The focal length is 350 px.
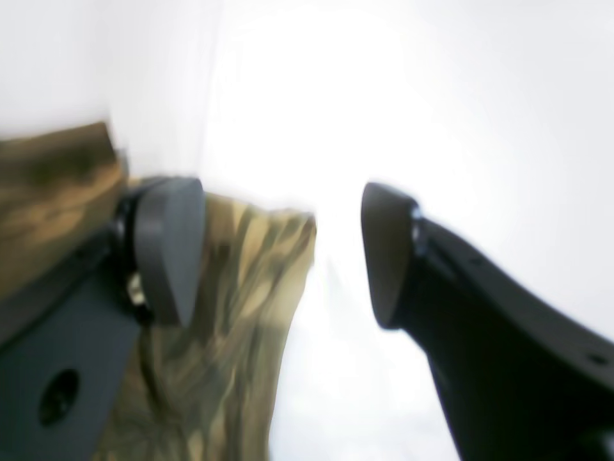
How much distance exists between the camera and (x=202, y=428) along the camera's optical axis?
19.2cm

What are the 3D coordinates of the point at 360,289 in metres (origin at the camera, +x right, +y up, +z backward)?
(0.031, -0.035, -0.212)

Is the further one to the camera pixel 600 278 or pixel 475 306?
pixel 600 278

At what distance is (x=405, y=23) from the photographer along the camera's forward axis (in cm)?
22.4

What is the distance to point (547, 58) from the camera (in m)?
0.232

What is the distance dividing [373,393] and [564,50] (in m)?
0.244

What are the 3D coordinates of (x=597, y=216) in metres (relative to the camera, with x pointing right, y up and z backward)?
(0.177, 0.008, -0.229)

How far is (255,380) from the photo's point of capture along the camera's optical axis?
0.197 metres

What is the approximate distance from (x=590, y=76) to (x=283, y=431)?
29.0cm

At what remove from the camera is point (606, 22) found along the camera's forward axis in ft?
0.779

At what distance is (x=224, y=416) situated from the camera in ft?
0.634

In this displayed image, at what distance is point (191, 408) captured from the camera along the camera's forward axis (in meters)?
0.190

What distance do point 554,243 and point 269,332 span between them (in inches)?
7.11

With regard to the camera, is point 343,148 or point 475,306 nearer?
point 475,306

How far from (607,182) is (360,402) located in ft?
0.666

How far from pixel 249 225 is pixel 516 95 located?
0.603 feet

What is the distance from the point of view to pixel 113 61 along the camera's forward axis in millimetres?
204

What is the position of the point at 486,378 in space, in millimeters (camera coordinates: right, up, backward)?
(33, -27, -67)

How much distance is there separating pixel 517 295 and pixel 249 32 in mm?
211

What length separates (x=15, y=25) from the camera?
200 mm
